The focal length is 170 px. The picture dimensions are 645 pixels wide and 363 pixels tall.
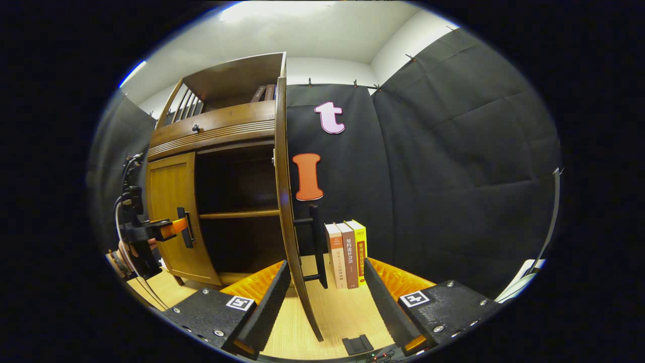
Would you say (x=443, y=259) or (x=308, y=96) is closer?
(x=443, y=259)

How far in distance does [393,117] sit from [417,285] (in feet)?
3.99

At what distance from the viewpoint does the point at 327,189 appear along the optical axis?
1013mm

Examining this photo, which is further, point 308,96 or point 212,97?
point 308,96

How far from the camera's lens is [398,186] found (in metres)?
1.02

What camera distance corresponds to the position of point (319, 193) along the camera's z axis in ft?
3.30

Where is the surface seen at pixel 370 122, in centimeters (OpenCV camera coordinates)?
(35.1, -53.9, 109.0)

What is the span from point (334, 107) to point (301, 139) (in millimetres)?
401

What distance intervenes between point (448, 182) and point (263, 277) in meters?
0.92

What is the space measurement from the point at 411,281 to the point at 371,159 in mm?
1049

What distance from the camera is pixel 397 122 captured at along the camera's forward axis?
97.9 cm

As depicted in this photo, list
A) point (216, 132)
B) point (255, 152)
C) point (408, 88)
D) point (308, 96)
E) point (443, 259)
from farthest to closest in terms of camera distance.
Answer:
point (308, 96), point (408, 88), point (443, 259), point (255, 152), point (216, 132)

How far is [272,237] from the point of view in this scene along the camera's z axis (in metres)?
0.74

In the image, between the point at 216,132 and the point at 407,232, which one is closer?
the point at 216,132

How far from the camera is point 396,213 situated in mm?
1039

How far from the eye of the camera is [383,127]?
1114 mm

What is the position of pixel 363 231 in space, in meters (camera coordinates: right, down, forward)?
(0.134, 0.176, 0.513)

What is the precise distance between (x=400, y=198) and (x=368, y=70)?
6.416 ft

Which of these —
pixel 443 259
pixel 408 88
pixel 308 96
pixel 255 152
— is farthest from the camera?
pixel 308 96

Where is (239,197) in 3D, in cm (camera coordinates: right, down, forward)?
(-41.6, 6.6, 71.9)

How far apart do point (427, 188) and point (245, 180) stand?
3.264 ft

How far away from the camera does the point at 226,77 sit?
56.5 centimetres

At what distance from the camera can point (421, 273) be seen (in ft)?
2.56
